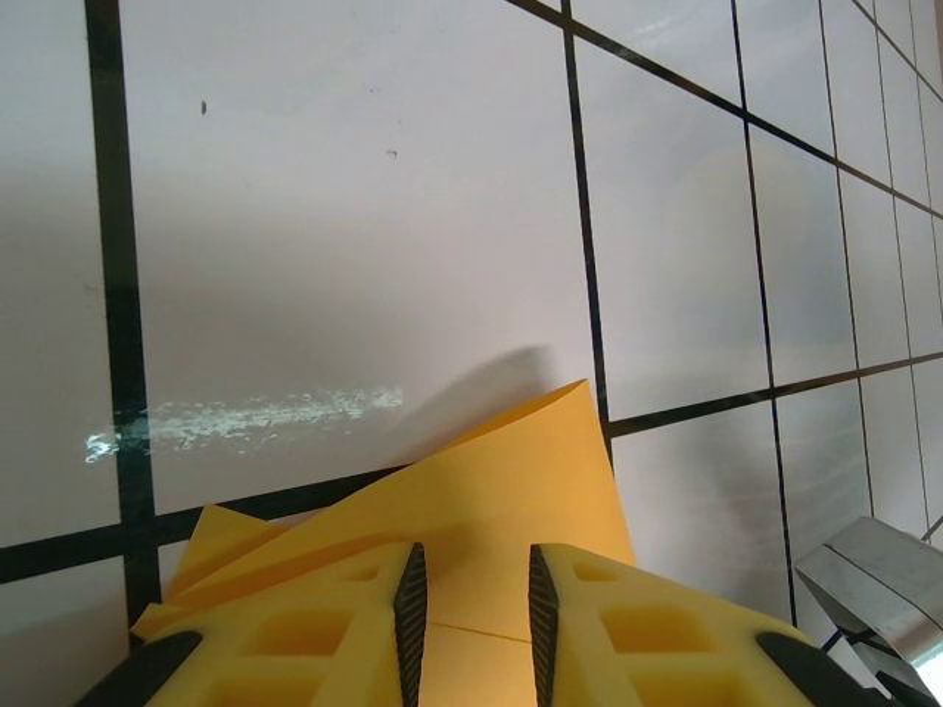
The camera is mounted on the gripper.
The thin orange-yellow paper sheet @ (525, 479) sits 11 centimeters from the camera.
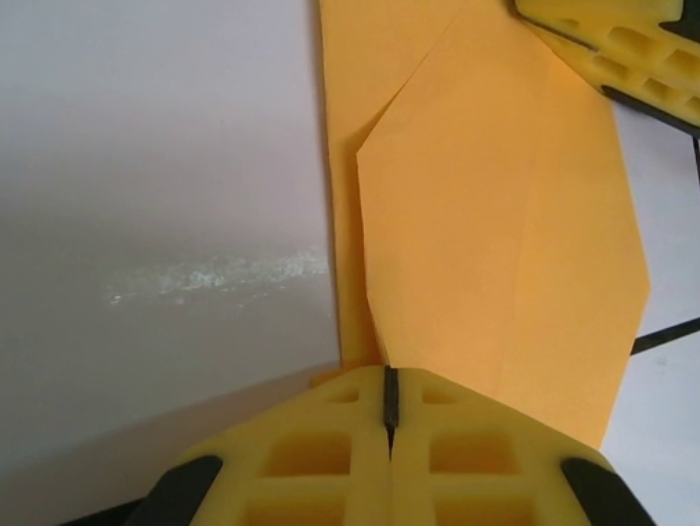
The thin orange-yellow paper sheet @ (486, 213) sits 12 centimeters from the camera.
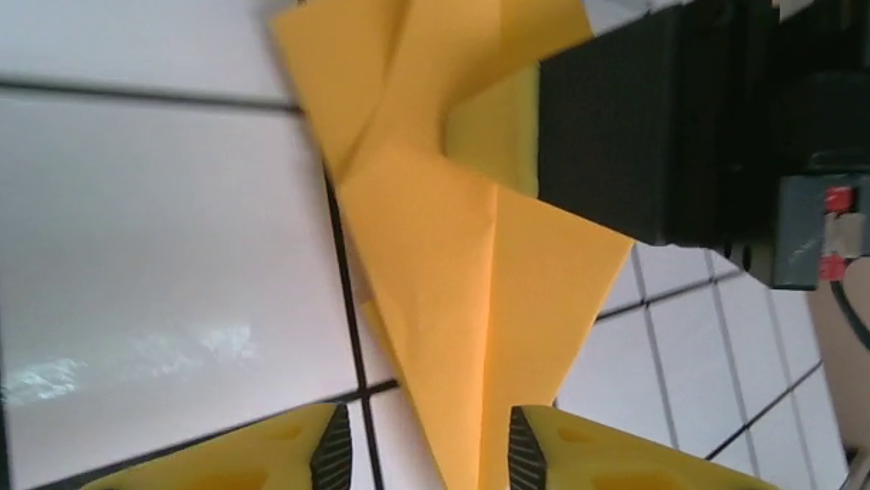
The thin orange-yellow paper sheet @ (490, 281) sits 18 centimeters from the camera.
